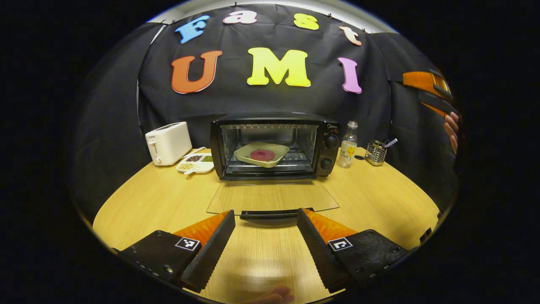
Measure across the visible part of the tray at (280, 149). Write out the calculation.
Physical size ≈ 14.8 cm
Opposite edges: (236, 150), (282, 157)
Apparent size = √((282 − 236)² + (157 − 150)²) = 47 px
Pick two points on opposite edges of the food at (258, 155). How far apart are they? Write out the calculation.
Physical size ≈ 7.5 cm
Opposite edges: (249, 155), (275, 155)
Apparent size = 275 − 249 = 26 px
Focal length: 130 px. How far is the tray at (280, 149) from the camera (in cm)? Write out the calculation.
Distance from the camera = focal length × physical size / apparent size = 130 × 14.8 / 47 = 40.9 cm
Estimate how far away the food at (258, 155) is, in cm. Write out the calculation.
Distance from the camera = focal length × physical size / apparent size = 130 × 7.5 / 26 = 37.5 cm
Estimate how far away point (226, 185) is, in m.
0.357
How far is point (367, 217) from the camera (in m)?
0.215
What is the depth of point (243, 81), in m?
0.566
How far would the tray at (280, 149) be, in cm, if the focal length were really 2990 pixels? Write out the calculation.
Distance from the camera = focal length × physical size / apparent size = 2990 × 14.8 / 47 = 941.5 cm
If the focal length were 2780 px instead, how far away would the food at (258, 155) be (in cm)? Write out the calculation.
Distance from the camera = focal length × physical size / apparent size = 2780 × 7.5 / 26 = 801.9 cm
